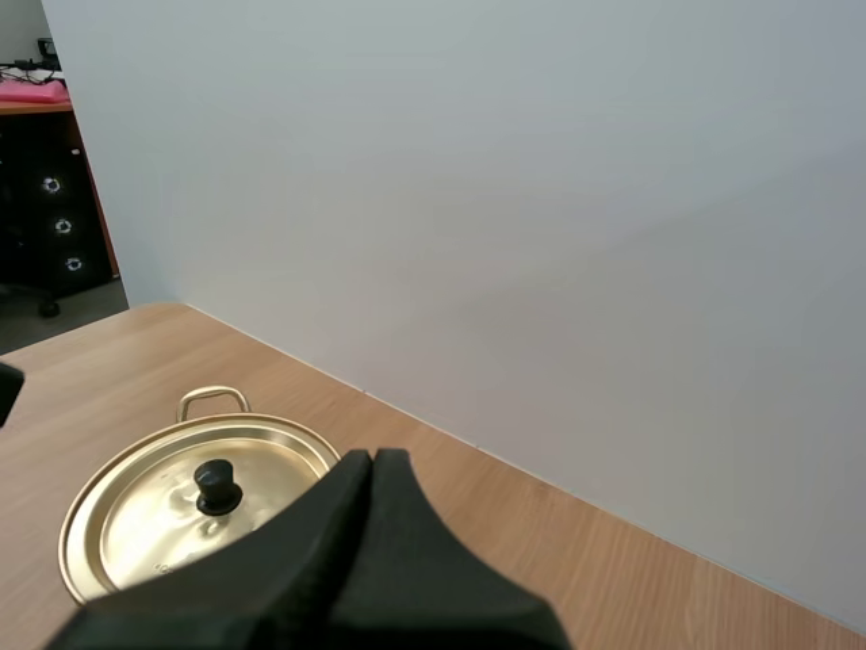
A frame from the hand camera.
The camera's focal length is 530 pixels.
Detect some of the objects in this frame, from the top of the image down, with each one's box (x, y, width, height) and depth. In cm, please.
1. black computer tower: [0, 121, 112, 177], 157.9 cm
2. gold pot lid: [60, 386, 280, 217], 33.5 cm

